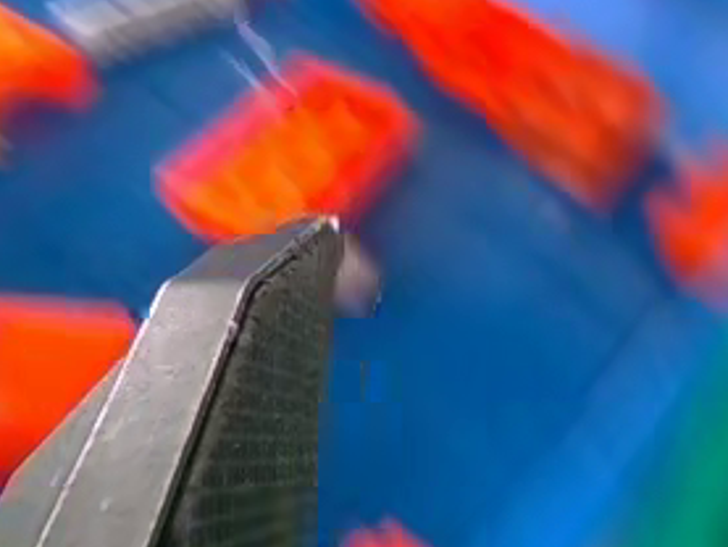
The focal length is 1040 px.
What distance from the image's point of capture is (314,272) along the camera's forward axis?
0.090m

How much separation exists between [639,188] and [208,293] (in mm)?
192

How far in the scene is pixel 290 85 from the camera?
0.871 ft

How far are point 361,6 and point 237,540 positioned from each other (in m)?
0.230

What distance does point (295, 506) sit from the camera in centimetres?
8.2

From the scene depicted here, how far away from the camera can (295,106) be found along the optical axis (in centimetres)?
25.9

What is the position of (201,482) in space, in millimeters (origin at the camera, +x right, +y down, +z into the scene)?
(-10, 13, 66)

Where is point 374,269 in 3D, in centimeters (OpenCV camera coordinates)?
(0.3, -0.1, 23.9)

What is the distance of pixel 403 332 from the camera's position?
230 millimetres

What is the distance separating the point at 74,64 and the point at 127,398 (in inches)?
8.65

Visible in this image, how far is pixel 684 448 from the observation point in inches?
6.20

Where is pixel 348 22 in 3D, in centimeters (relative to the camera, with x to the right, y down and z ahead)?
(-0.4, -6.9, 28.2)

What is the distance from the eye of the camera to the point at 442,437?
21.3cm

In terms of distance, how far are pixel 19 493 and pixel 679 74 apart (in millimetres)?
205

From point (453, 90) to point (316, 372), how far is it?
0.184 m

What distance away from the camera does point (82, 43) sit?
0.903ft

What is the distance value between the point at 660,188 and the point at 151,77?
5.25 inches

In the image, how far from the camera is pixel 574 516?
15.2cm
